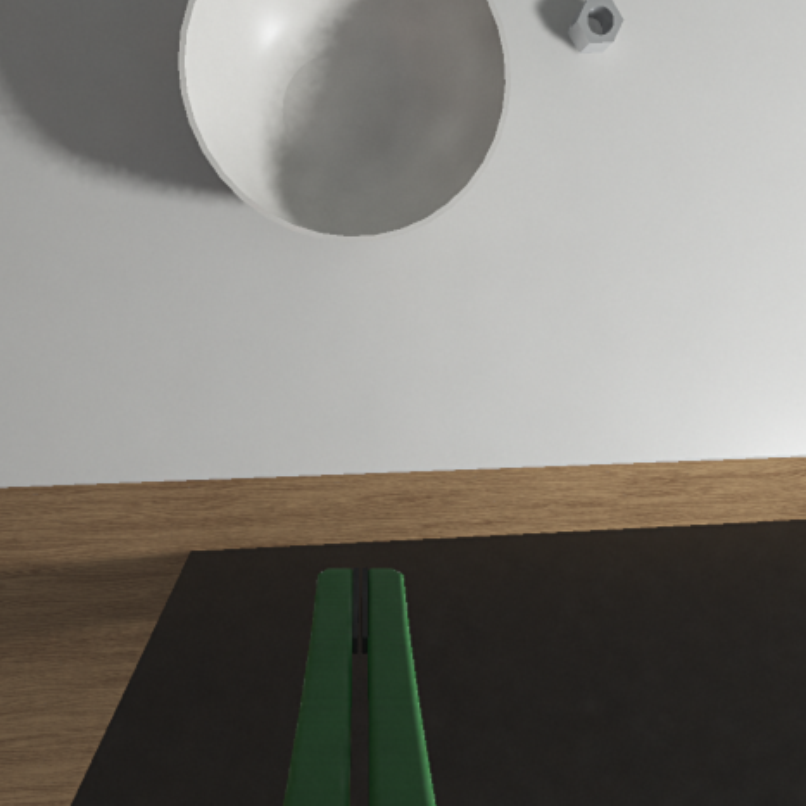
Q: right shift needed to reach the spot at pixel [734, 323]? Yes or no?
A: Yes.
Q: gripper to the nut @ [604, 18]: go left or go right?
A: right
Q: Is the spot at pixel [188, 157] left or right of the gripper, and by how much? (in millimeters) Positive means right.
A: -101
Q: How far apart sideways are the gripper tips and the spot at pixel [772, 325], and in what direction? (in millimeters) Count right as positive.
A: +274
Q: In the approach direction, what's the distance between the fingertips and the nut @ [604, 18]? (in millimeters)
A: 365
